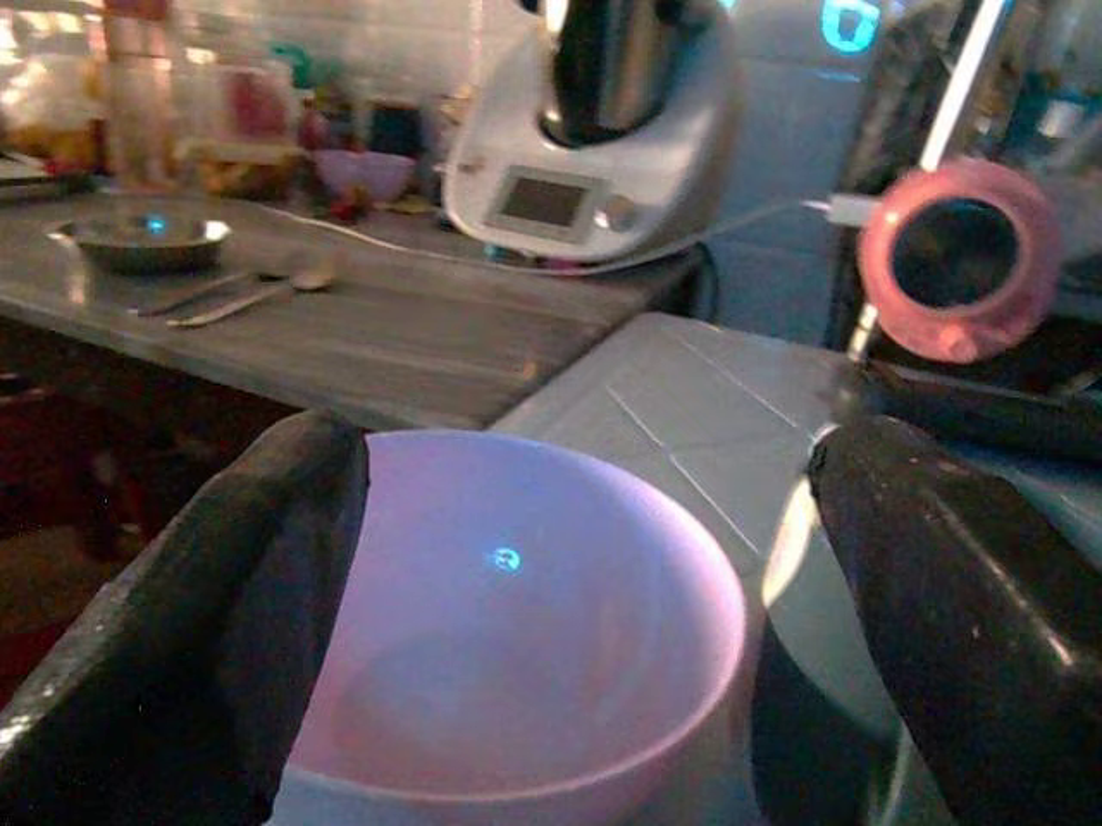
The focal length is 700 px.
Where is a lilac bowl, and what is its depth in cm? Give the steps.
Pixel: (381, 172)
Edge pixels: (317, 169), (409, 181)
Apparent span = sqrt((409 - 317)**2 + (181 - 169)**2) = 93 px
Actual span ~ 13.6 cm
Distance = focal length * actual span / apparent span = 700 * 13.6 / 93 = 102.4 cm
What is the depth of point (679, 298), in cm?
83.7
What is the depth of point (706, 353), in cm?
60.9
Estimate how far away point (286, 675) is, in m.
0.071
